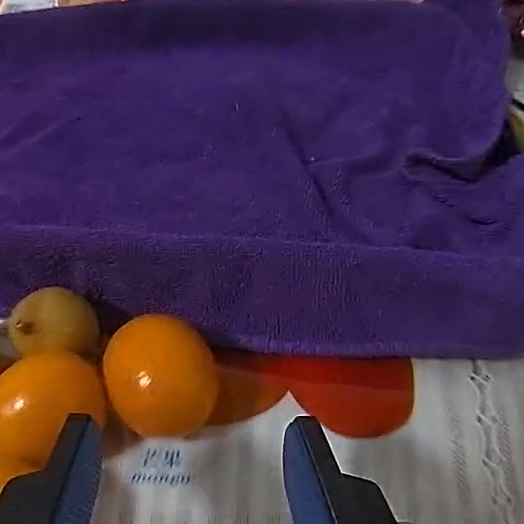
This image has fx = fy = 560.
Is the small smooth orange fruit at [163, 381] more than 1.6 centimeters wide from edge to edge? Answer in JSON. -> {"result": true}
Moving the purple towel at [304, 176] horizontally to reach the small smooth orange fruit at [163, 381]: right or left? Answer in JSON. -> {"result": "left"}
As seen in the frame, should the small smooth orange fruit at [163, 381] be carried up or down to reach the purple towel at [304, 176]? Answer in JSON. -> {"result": "up"}
